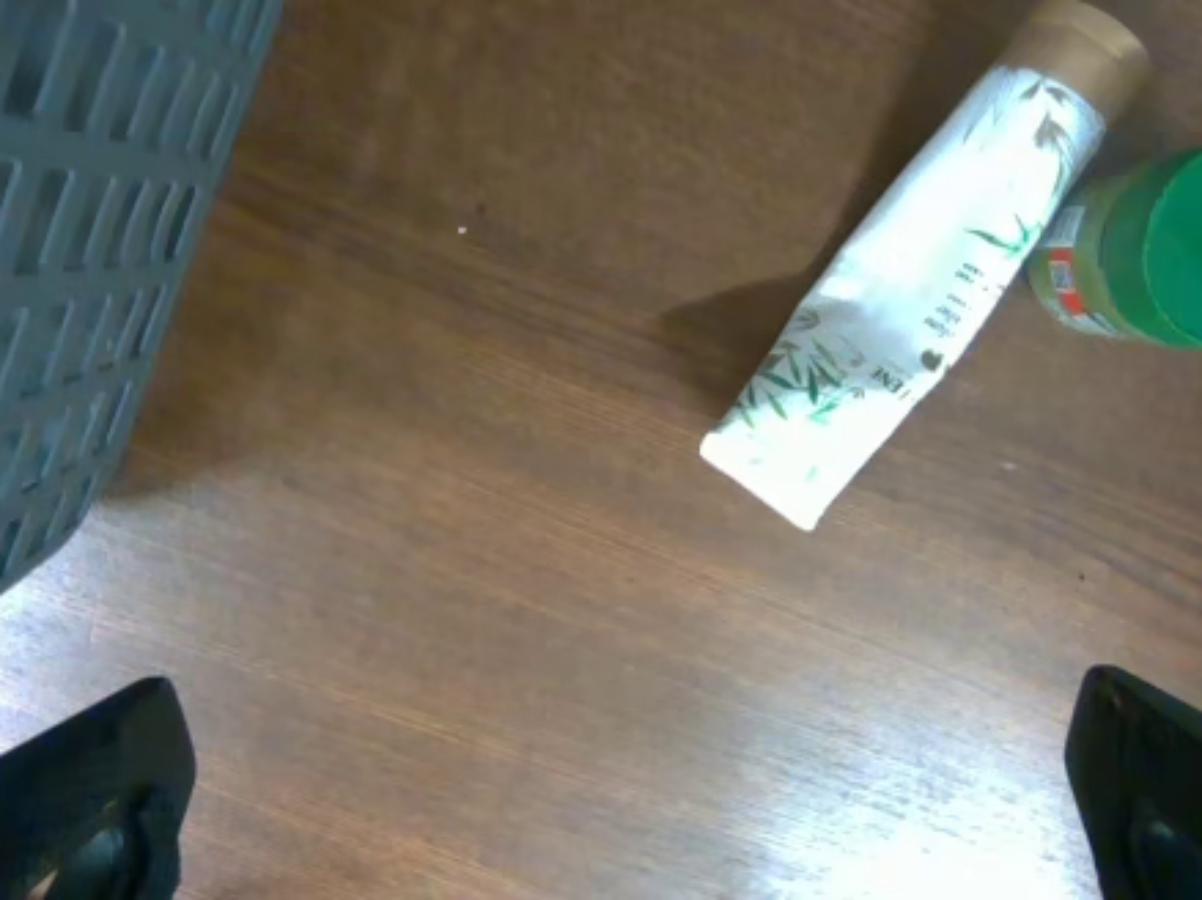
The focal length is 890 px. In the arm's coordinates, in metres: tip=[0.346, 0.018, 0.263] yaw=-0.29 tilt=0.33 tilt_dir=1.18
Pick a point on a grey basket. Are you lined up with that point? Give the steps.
Grey basket: at (9, 53)
Where the gripper would land: (609, 406)
Error right in the picture ~ -0.122 m
Error up in the picture ~ 0.092 m
Picture right, in the arm's axes = (cos(yaw), sin(yaw)) = (cos(-0.29), sin(-0.29)) = (0.958, -0.286)
Picture up, in the arm's axes = (-sin(yaw), cos(yaw)) = (0.286, 0.958)
Move = error right * picture right + error up * picture up = -0.122 * (0.958, -0.286) + 0.092 * (0.286, 0.958) = (-0.091, 0.123) m
Goal = tip + move = (0.346, 0.018) + (-0.091, 0.123) = (0.255, 0.141) m
Length of the move = sqrt((-0.091)**2 + 0.123**2) = 0.153 m
Lined up (within 0.02 m)? 0.153 >= 0.02, so no
